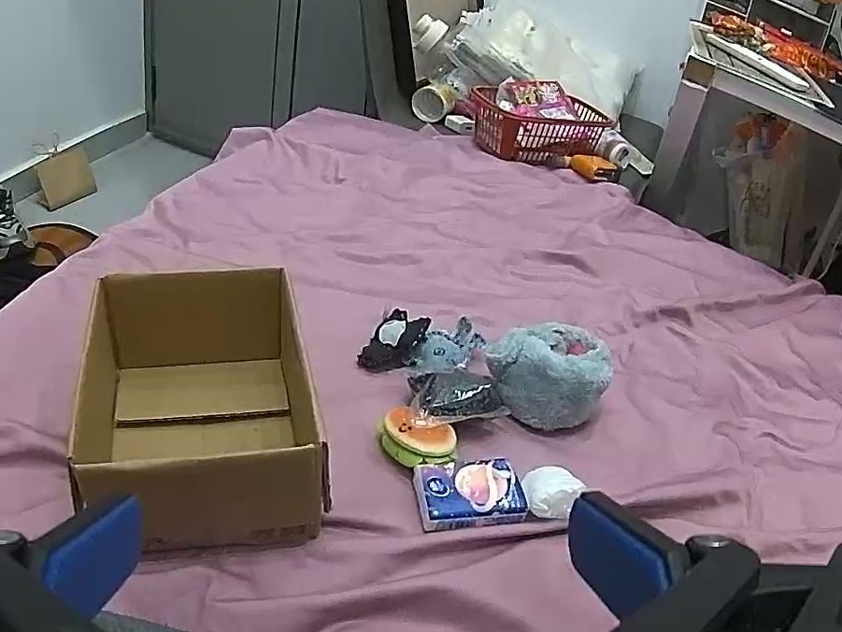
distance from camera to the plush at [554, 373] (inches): 20
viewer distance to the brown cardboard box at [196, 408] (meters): 0.53
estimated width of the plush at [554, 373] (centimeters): 9
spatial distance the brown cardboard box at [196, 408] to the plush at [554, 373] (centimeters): 27
